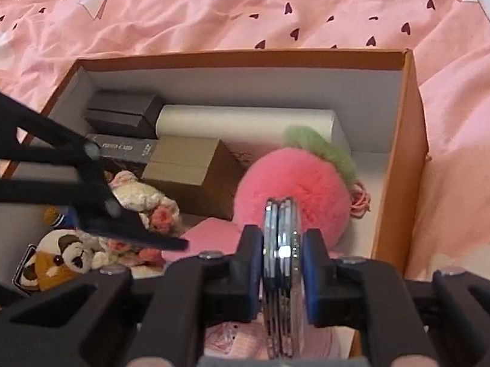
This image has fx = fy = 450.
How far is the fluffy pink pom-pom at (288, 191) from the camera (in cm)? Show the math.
Real size ~ 7.5 cm
Opposite edges: (242, 179), (350, 207)
Apparent size = sqrt((350 - 242)**2 + (207 - 179)**2) = 112 px
Distance from the camera = focal length * real size / apparent size = 450 * 7.5 / 112 = 30.1 cm
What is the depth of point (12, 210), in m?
0.323
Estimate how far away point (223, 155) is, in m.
0.353
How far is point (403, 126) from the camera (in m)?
0.245
